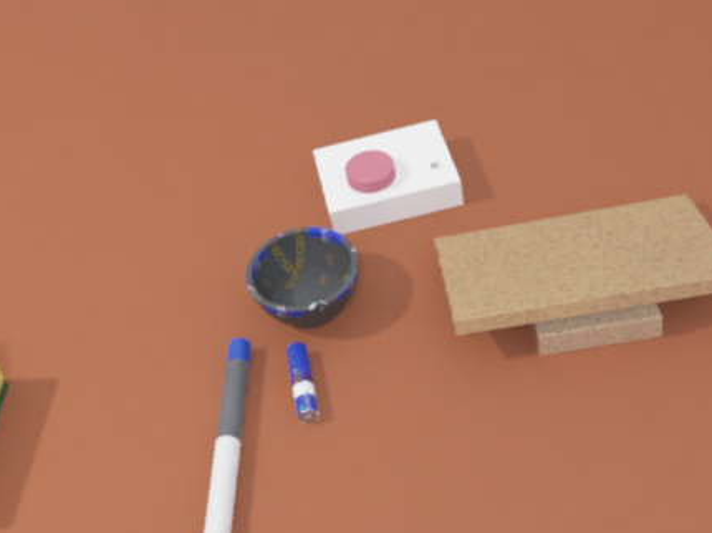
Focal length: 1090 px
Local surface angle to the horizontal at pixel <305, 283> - 0°
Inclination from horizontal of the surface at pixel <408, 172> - 0°
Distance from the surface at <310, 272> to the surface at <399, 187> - 7.1 cm
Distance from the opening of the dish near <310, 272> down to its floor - 2.1 cm
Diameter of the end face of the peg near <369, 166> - 2.9 cm
